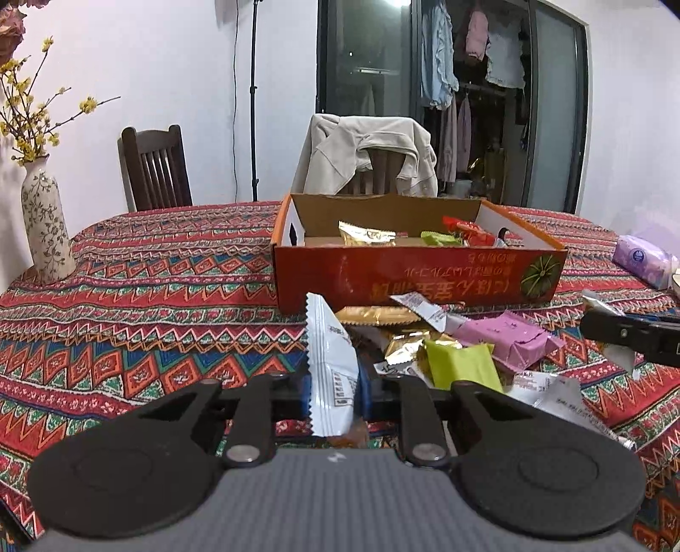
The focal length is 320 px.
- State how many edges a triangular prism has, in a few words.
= It has nine edges.
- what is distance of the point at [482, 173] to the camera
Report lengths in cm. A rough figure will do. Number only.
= 363
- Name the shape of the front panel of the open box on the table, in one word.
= Rectangular
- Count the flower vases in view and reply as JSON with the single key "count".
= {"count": 1}
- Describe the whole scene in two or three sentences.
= A dark gripper holds a slim white packet above a table covered with a red patterned cloth. Behind it, colourful wrapped packets lie in a pile in front of an open red box with a few more inside. Further back are a vase of flowers, a wooden chair, a pale garment draped over a seat back, and an open wardrobe with hanging clothes.
